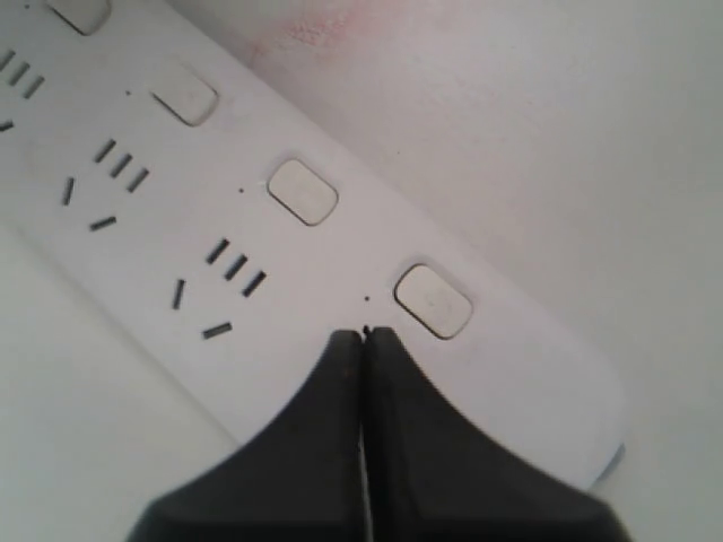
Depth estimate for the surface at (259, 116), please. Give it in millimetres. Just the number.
151

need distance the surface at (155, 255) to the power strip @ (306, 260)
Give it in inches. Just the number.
1.6

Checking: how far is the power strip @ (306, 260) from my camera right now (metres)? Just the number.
0.143

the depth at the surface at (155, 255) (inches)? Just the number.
5.8

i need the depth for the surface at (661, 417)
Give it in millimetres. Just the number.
144

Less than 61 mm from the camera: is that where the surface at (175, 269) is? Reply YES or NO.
NO

